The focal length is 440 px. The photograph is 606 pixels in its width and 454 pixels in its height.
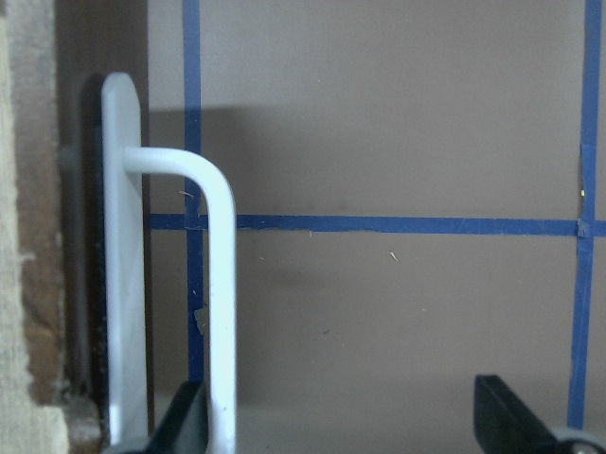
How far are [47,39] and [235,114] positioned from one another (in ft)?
0.566

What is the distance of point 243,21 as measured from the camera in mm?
262

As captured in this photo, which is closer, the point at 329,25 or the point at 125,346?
the point at 125,346

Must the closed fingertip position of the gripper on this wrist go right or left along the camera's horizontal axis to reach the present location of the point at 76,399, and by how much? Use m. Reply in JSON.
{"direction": "left", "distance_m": 0.068}

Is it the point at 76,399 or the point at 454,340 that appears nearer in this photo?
the point at 76,399

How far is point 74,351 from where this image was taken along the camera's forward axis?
105 millimetres

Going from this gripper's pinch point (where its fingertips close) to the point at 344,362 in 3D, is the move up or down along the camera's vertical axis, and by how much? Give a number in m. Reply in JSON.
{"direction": "down", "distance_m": 0.026}

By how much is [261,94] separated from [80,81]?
0.542ft

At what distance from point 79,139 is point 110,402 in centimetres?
7.1

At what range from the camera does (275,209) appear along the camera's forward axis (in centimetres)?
27.0

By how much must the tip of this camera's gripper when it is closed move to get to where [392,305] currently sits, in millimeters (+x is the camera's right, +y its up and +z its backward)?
(42, 10, -112)

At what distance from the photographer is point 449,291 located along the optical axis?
0.271 m

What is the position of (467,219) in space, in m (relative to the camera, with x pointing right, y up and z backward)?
(0.099, 0.005, -0.268)

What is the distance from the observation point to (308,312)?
0.898ft

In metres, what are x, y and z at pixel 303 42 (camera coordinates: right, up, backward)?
(0.000, 0.111, -0.262)

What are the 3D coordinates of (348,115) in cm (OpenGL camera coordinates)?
(2.7, 6.8, -26.5)

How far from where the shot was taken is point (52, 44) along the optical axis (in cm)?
9.6

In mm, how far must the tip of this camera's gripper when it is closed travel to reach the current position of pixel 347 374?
121

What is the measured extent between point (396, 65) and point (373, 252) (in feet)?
0.370

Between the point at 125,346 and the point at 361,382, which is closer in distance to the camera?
the point at 125,346

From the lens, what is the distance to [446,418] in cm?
27.7

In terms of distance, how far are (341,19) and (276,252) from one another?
0.145 meters

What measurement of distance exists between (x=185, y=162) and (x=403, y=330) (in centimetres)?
19.1

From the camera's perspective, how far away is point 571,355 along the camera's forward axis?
0.273 metres

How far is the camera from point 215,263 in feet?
0.486
